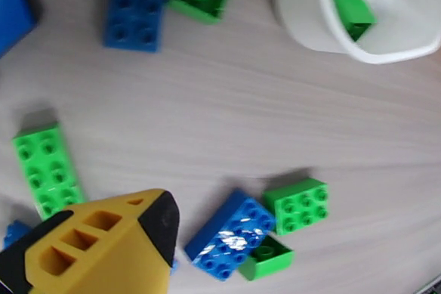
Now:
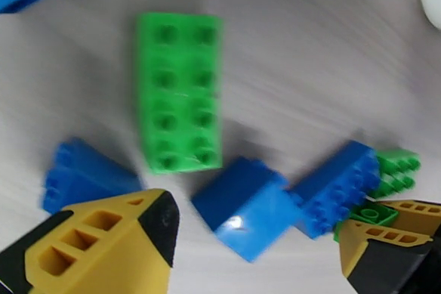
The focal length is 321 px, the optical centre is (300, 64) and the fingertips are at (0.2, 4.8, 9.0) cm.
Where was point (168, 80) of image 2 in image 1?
[39, 182]
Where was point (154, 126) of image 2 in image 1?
[45, 212]
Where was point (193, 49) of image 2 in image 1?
[46, 157]
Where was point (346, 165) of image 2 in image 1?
[228, 216]
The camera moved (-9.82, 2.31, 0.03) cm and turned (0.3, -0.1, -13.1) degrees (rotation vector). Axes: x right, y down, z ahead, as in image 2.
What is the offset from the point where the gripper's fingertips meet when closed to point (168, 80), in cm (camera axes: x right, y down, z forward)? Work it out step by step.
Same point in image 1: (39, 182)
Lens distortion: too large to triangulate
Depth by eye ≈ 11.0 cm
Right of the camera ≈ -4.9 cm
Down from the camera ≈ 0.6 cm
Offset = (right, down, depth) − fingertips = (-4.9, 0.6, 11.0) − (0.2, 4.8, 9.0) = (-5.1, -4.2, 2.0) cm
Between the fingers? no
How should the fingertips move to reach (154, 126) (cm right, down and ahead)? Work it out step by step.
Same point in image 1: (45, 212)
Lens distortion: too large to triangulate
Depth by eye ≈ 10.6 cm
Right of the camera ≈ -5.4 cm
Down from the camera ≈ 2.3 cm
Offset = (right, down, depth) − fingertips = (-5.4, 2.3, 10.6) − (0.2, 4.8, 9.0) = (-5.6, -2.5, 1.6) cm
Between the fingers? no
